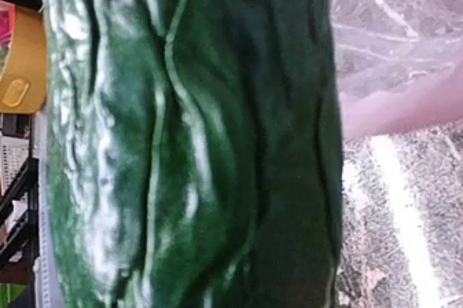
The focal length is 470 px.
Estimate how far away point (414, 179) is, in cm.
27.6
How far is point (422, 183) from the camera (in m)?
0.271
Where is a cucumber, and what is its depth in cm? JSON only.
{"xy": [195, 150], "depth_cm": 4.9}
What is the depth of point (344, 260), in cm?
31.0
